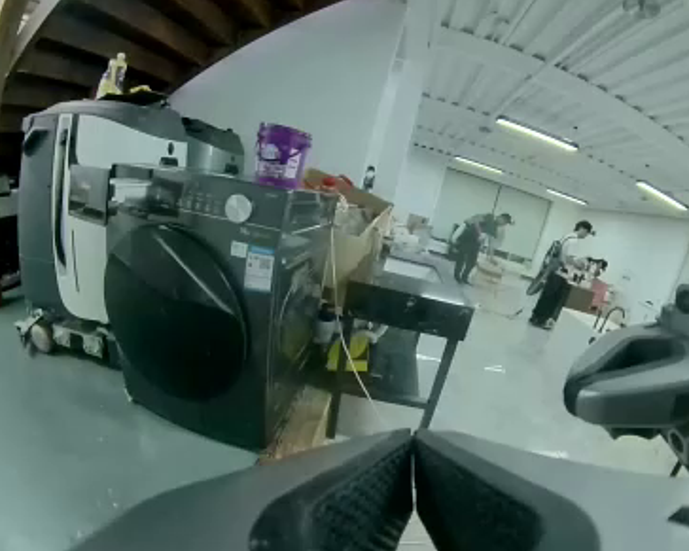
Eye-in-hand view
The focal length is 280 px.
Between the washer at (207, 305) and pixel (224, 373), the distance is 21.3 cm.
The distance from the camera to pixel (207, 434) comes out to 95.5 cm.
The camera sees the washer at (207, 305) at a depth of 75.2 cm.
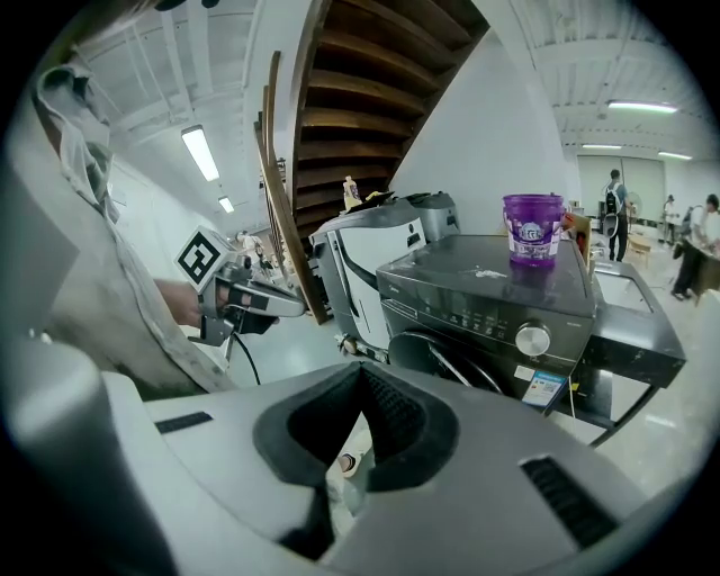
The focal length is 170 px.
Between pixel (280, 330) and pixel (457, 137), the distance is 307.3 cm.
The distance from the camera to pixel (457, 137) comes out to 118.5 cm.
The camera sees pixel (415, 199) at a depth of 136.6 cm.
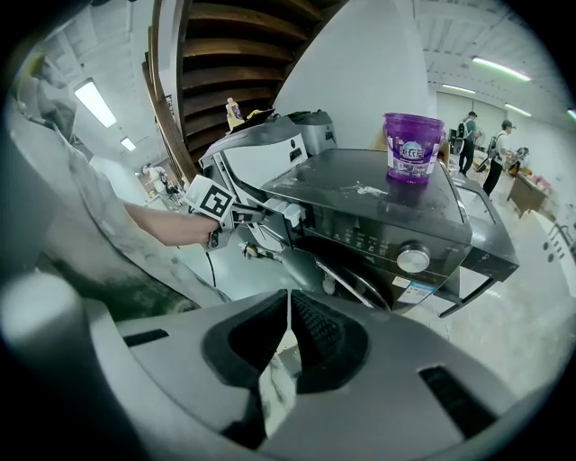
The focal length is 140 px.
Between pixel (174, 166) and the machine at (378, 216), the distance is 365.5 cm.
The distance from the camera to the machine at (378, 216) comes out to 25.0 cm.
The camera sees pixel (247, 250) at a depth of 149.1 cm.
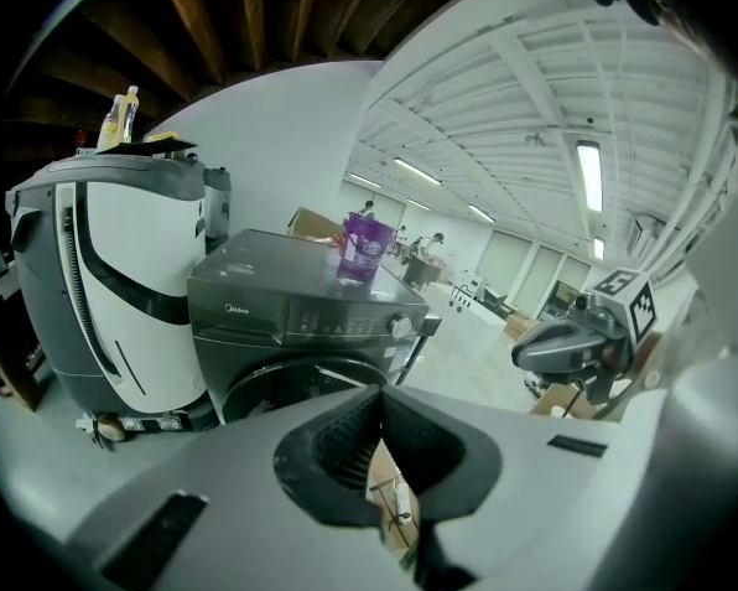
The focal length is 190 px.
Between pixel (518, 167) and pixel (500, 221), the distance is 320.0 cm.
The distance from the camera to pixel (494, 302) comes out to 416.4 cm.
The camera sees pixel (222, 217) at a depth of 106.5 cm.
